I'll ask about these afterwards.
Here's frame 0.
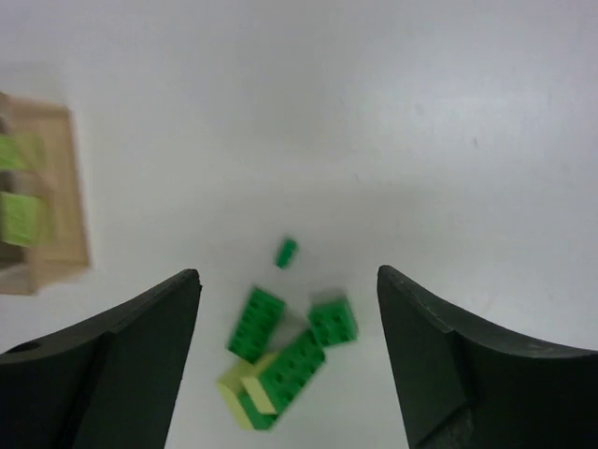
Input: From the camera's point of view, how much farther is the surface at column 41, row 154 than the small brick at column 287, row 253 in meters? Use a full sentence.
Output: Depth-wise, the surface at column 41, row 154 exceeds the small brick at column 287, row 253 by 0.045 meters.
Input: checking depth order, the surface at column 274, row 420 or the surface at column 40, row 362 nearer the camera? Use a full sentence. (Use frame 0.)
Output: Between the surface at column 274, row 420 and the surface at column 40, row 362, the one closer to the camera is the surface at column 40, row 362.
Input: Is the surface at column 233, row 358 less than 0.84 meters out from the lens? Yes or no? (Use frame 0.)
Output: yes
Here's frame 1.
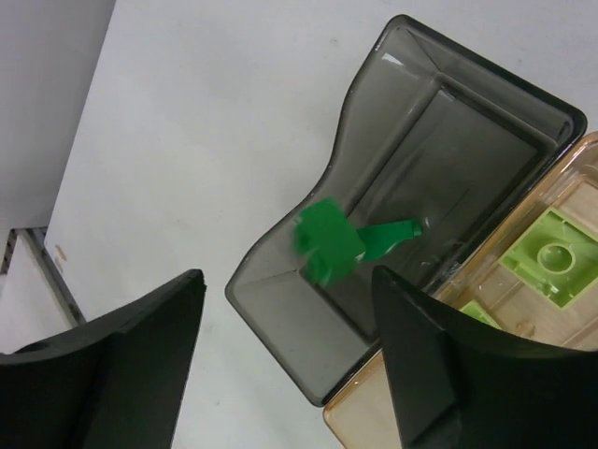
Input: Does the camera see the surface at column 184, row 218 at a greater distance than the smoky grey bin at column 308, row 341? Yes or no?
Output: yes
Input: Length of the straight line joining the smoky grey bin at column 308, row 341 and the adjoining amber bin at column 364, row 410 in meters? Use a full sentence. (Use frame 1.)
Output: In the real scene, the smoky grey bin at column 308, row 341 and the adjoining amber bin at column 364, row 410 are separated by 0.069 meters, point to point.
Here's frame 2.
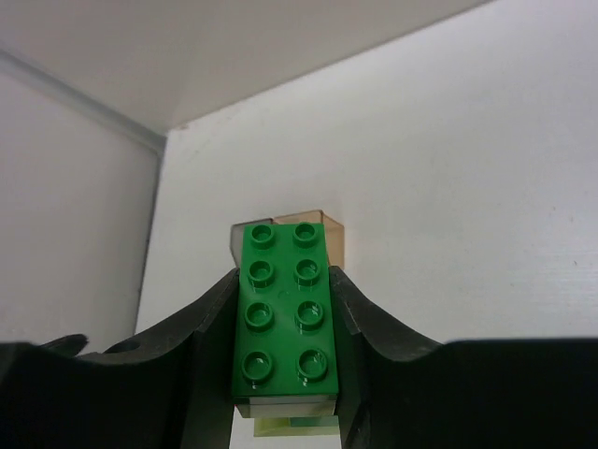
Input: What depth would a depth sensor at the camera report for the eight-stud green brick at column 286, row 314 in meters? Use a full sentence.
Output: The eight-stud green brick at column 286, row 314 appears at a camera distance of 0.118 meters.
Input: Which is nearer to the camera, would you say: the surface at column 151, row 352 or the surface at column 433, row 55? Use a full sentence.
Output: Looking at the surface at column 151, row 352 and the surface at column 433, row 55, the camera sits closer to the surface at column 151, row 352.
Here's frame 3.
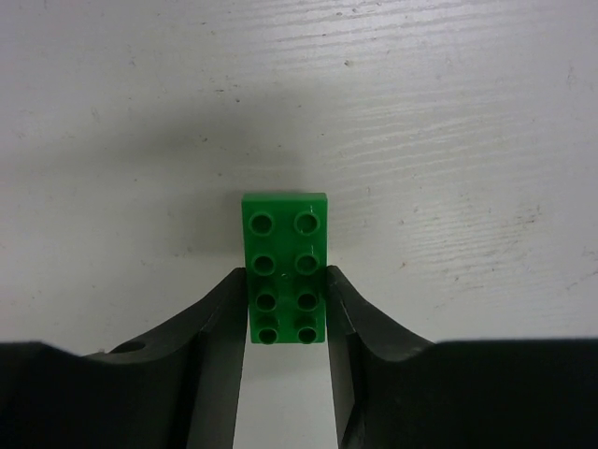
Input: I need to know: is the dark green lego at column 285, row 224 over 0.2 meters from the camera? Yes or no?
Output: no
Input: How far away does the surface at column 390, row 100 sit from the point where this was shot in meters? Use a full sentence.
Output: Along the camera's viewing axis, the surface at column 390, row 100 is 0.147 meters out.
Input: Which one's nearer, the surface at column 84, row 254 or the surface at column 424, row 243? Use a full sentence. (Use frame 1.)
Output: Of the surface at column 84, row 254 and the surface at column 424, row 243, nearest the camera position is the surface at column 424, row 243.
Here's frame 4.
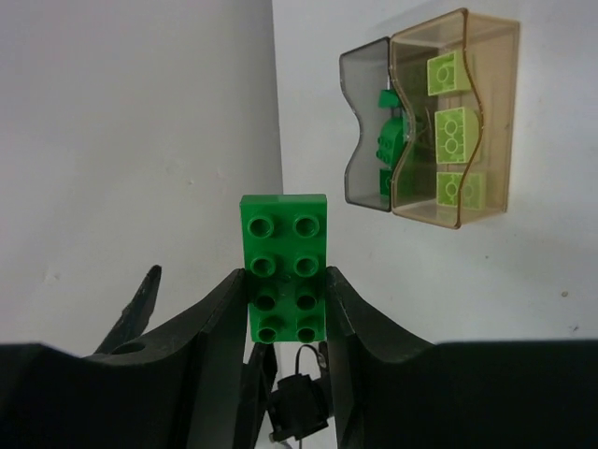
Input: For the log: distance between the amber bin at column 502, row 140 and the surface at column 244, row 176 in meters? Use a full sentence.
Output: The direct distance between the amber bin at column 502, row 140 and the surface at column 244, row 176 works out to 0.562 meters.
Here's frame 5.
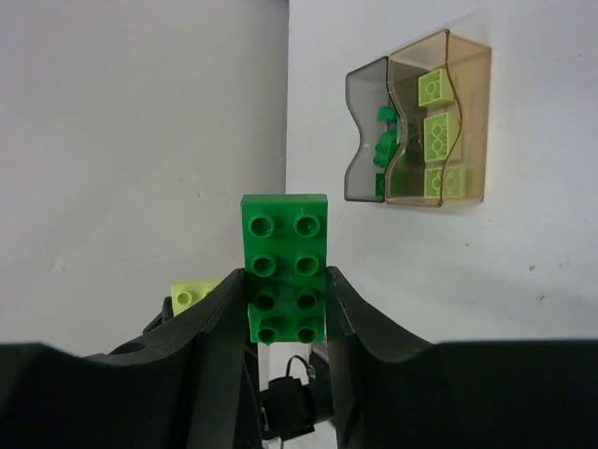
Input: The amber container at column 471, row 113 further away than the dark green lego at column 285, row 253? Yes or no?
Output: yes
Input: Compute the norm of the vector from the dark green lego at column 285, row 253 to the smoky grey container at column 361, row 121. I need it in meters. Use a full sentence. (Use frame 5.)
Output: The smoky grey container at column 361, row 121 lies at a distance from the dark green lego at column 285, row 253 of about 0.376 meters.
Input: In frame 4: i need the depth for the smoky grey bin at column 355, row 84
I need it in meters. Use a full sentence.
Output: From the lens, the smoky grey bin at column 355, row 84 is about 0.399 meters away.
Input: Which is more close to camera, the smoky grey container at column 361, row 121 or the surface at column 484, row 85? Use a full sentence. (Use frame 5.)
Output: In the depth comparison of the smoky grey container at column 361, row 121 and the surface at column 484, row 85, the closer one is the surface at column 484, row 85.
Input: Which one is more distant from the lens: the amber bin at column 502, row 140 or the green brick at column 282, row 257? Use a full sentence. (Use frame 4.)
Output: Given the amber bin at column 502, row 140 and the green brick at column 282, row 257, the farther one from the lens is the amber bin.
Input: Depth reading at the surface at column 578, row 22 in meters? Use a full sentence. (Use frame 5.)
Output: The camera sees the surface at column 578, row 22 at a depth of 0.286 meters.
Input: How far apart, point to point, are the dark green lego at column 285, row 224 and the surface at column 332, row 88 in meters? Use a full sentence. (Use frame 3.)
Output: The direct distance between the dark green lego at column 285, row 224 and the surface at column 332, row 88 works out to 0.058 meters.
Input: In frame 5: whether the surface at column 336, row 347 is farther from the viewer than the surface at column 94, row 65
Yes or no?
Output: no
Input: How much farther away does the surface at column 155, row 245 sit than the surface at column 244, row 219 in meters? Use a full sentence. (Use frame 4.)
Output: From the viewpoint, the surface at column 155, row 245 is farther than the surface at column 244, row 219 by approximately 0.589 meters.
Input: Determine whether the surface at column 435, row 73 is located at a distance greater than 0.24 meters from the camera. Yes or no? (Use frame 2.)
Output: yes
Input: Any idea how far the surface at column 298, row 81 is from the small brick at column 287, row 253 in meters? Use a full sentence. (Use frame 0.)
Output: The straight-line distance between the surface at column 298, row 81 and the small brick at column 287, row 253 is 0.133 meters.
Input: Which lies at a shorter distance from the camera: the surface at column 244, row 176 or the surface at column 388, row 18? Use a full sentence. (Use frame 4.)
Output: Between the surface at column 244, row 176 and the surface at column 388, row 18, the one closer to the camera is the surface at column 388, row 18.
